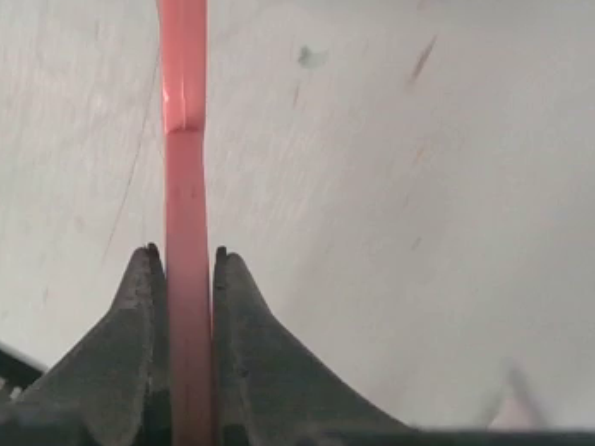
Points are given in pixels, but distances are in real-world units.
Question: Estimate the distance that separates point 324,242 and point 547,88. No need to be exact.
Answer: 0.12m

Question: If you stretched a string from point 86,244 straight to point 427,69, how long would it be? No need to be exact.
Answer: 0.20m

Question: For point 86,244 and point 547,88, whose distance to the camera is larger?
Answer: Point 86,244

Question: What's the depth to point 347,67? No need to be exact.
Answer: 0.32m

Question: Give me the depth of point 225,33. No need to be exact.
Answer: 0.32m

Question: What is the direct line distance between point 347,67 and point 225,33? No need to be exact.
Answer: 0.06m

